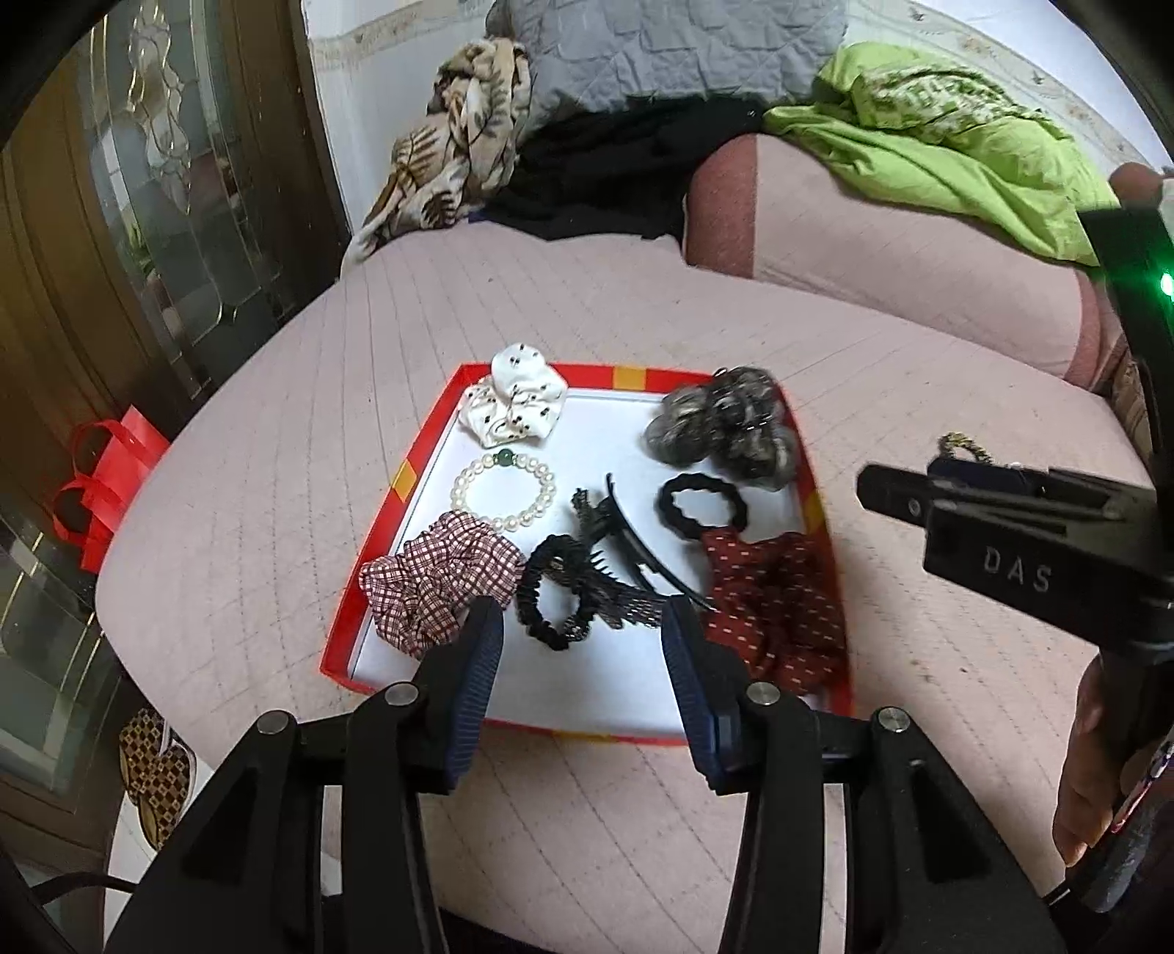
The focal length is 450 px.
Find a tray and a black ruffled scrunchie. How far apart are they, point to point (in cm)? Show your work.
Tray: at (609, 687), depth: about 21.0 cm
Black ruffled scrunchie: at (564, 551), depth: about 22.6 cm
Gap in the image plane: about 7.1 cm
Depth gap = 22.6 - 21.0 = 1.6 cm
Straight-line distance = sqrt(gap in the image plane^2 + depth gap^2) = sqrt(7.1^2 + 1.6^2) = 7.3 cm
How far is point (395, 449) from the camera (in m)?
0.338
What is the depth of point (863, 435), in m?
0.333
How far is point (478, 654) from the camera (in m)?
0.092
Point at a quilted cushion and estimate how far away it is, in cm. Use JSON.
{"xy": [768, 213], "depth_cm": 50.1}
